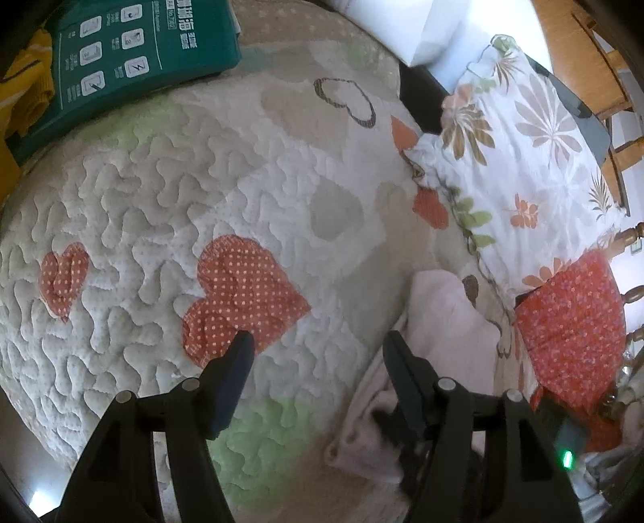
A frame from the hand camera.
Prompt: Which sits in front relative to the camera, the surface at <244, 447> or the pale pink garment?
Response: The surface at <244, 447>.

Prompt: How far away from the viewer does the heart-patterned quilt seen at <181, 180> sit, in mm? Spell it out.
Response: One hundred forty-nine millimetres.

